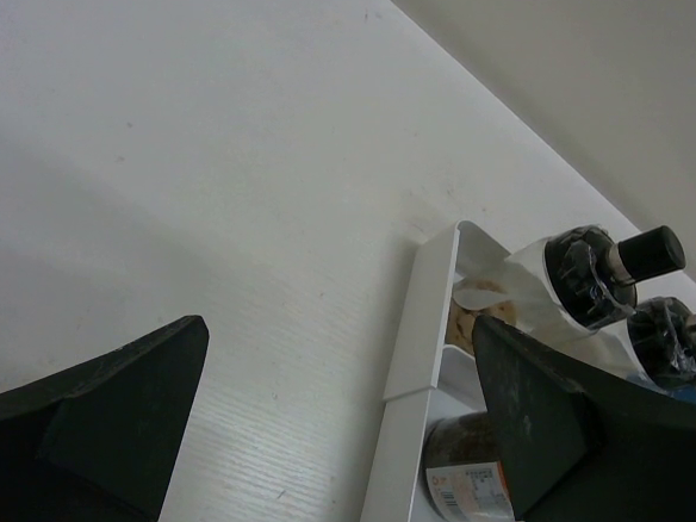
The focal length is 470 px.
The point at x=514, y=505 and the point at x=510, y=64: which of them is farther from the lens?
A. the point at x=510, y=64 B. the point at x=514, y=505
Answer: A
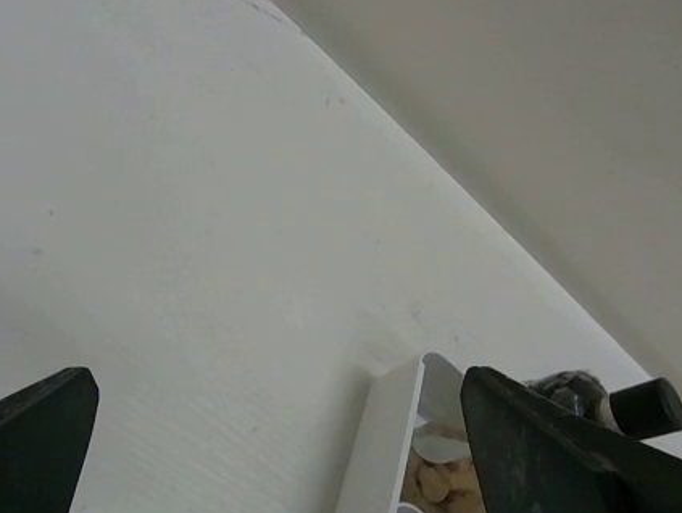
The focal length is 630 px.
The point at x=503, y=491 and the point at x=79, y=304: which of them is farther from the lens?
A. the point at x=79, y=304 B. the point at x=503, y=491
Answer: A
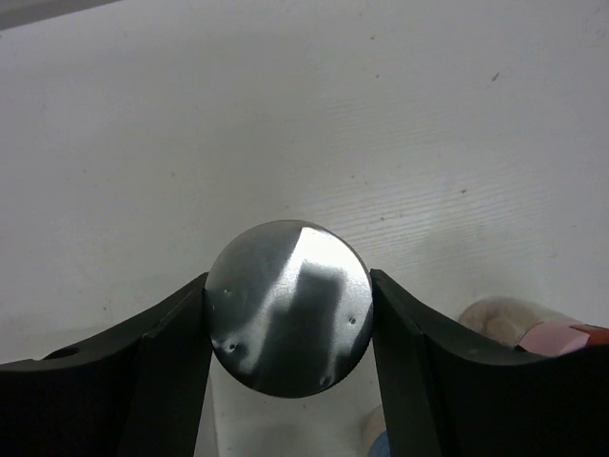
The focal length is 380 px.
The point at x=28, y=317 and the point at x=286, y=260: which of them is farther from the lens?
A. the point at x=28, y=317 B. the point at x=286, y=260
Answer: A
